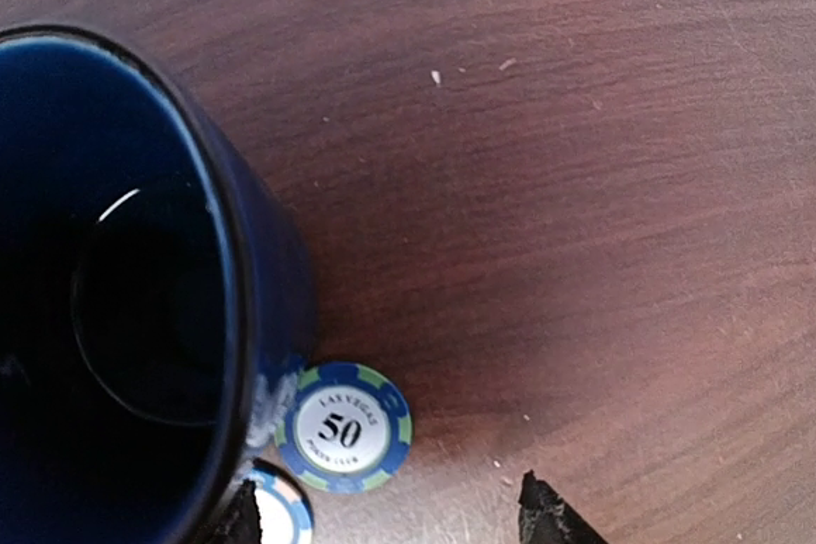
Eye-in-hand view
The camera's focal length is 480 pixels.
Moving the poker chip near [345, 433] horizontally to reach the dark blue cup: right or left?
=> left
To get the dark blue cup to the poker chip, which way does it have to go in the frame: down or up?
=> down
